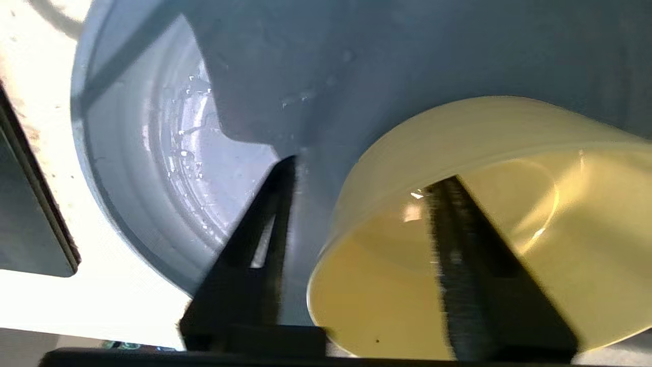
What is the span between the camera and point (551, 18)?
9.7 centimetres

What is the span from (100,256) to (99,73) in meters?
0.104

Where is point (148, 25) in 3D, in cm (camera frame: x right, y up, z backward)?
(-5.6, 5.0, -10.0)

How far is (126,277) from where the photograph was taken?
6.97 inches

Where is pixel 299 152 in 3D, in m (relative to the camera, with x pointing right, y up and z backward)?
(-0.011, 0.013, -0.127)

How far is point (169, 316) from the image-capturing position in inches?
7.78

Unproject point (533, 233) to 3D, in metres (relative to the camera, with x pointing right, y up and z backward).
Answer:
(0.092, -0.021, -0.149)

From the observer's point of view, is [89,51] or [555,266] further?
[555,266]

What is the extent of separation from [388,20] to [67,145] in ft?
0.424

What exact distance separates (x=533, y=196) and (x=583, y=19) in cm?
6.7

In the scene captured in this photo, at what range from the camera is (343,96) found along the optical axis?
0.113 metres

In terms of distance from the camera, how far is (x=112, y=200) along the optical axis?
13.6cm

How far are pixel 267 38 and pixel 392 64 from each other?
0.041 m

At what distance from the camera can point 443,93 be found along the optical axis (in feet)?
0.363

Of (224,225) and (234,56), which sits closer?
(234,56)

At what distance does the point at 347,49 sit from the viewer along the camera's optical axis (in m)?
0.104

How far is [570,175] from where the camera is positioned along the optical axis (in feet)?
0.422

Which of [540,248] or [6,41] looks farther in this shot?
[540,248]

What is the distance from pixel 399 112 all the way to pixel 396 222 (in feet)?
0.166

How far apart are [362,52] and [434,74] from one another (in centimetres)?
2.4

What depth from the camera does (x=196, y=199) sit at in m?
0.140
